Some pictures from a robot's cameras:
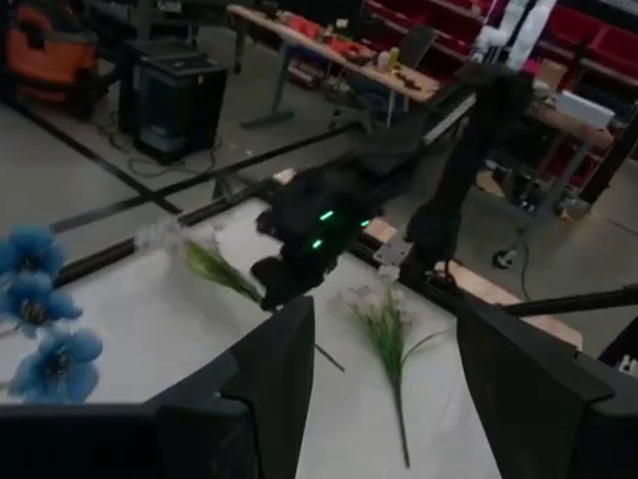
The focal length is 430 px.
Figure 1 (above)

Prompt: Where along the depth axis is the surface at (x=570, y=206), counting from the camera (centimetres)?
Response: The surface at (x=570, y=206) lies at roughly 368.4cm from the camera.

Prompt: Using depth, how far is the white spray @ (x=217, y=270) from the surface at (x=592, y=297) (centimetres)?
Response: The estimated distance from the surface at (x=592, y=297) to the white spray @ (x=217, y=270) is 60.4cm.

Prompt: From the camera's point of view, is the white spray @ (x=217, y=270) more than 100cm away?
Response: No.

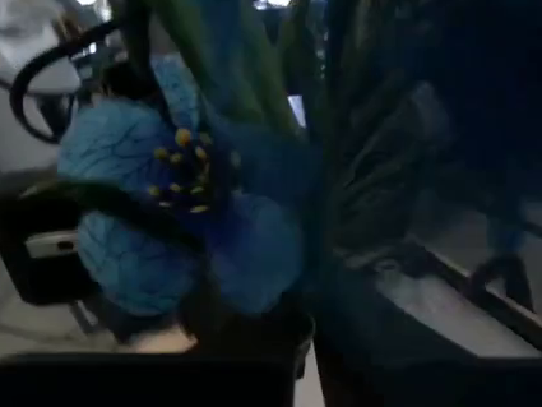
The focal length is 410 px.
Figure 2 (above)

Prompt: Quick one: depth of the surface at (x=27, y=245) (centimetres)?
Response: Measured from the camera, the surface at (x=27, y=245) is 16.9cm away.

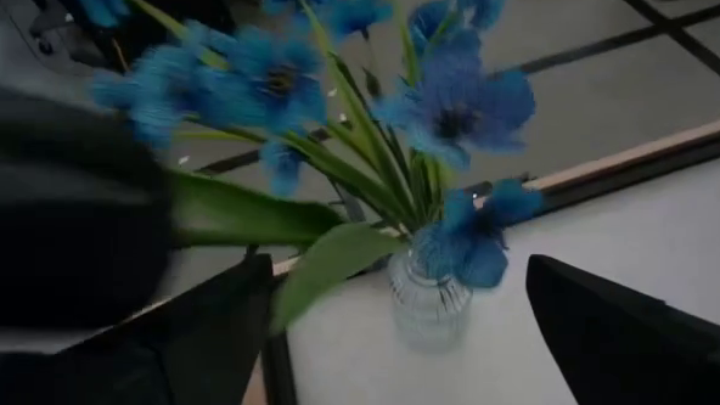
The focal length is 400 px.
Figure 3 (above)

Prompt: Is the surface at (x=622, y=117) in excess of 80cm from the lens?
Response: Yes.

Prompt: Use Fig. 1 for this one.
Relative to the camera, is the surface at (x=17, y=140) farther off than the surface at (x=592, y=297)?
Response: Yes.

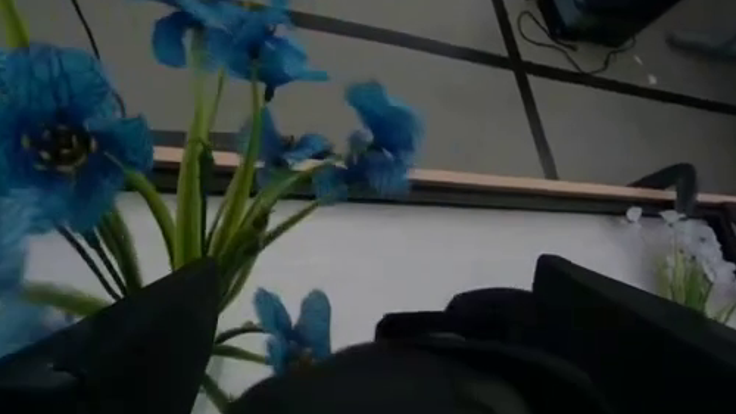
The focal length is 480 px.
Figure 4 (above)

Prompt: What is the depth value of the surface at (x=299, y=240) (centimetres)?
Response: Relative to the camera, the surface at (x=299, y=240) sits at a depth of 39.1cm.

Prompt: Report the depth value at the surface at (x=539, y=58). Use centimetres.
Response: From the viewpoint of this photo, the surface at (x=539, y=58) is 222.6cm away.

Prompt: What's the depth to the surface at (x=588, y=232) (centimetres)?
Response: The range from the camera to the surface at (x=588, y=232) is 55.1cm.

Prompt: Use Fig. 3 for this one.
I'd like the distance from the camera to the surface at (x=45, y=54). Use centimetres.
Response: The surface at (x=45, y=54) has a depth from the camera of 245.9cm.

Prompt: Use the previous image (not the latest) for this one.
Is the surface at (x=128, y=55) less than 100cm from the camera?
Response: No.

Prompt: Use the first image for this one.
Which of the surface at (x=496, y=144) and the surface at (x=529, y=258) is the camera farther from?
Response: Out of the surface at (x=496, y=144) and the surface at (x=529, y=258), the one further from the camera is the surface at (x=529, y=258).

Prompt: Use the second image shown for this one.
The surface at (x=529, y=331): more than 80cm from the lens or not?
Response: No.

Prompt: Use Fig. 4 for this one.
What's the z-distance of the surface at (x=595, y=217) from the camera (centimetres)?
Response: The camera sees the surface at (x=595, y=217) at a depth of 56.7cm.

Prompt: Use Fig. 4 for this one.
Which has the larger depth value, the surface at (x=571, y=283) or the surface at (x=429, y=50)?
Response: For the surface at (x=571, y=283) versus the surface at (x=429, y=50), the deeper object is the surface at (x=429, y=50).

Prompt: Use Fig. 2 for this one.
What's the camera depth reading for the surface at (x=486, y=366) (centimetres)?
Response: From where the picture was taken, the surface at (x=486, y=366) is about 3.6cm away.

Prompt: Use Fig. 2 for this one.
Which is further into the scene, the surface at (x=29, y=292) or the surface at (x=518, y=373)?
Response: Comparing the surface at (x=518, y=373) and the surface at (x=29, y=292), the more distant object is the surface at (x=29, y=292).

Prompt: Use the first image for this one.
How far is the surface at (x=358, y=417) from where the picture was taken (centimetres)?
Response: Seen from the camera, the surface at (x=358, y=417) lies at a depth of 55.3cm.

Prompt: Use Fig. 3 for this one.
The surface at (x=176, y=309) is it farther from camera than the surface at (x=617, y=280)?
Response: No.

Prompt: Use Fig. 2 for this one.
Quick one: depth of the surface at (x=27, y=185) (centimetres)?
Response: The estimated depth of the surface at (x=27, y=185) from the camera is 15.9cm.

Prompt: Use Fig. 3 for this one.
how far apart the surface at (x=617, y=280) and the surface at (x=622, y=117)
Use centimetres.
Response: The distance separating the surface at (x=617, y=280) and the surface at (x=622, y=117) is roughly 147.7cm.

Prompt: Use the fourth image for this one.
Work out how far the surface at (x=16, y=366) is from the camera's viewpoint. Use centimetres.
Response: The depth at the surface at (x=16, y=366) is 5.7cm.

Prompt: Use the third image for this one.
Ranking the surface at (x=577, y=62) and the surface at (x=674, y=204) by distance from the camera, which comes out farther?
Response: From the camera's viewpoint, the farther of the surface at (x=577, y=62) and the surface at (x=674, y=204) is the surface at (x=577, y=62).

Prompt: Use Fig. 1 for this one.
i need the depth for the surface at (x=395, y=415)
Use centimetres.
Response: From the lens, the surface at (x=395, y=415) is about 57.0cm away.

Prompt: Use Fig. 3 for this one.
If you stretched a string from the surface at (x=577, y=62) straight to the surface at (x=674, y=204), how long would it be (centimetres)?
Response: The distance of the surface at (x=577, y=62) from the surface at (x=674, y=204) is about 163.0cm.

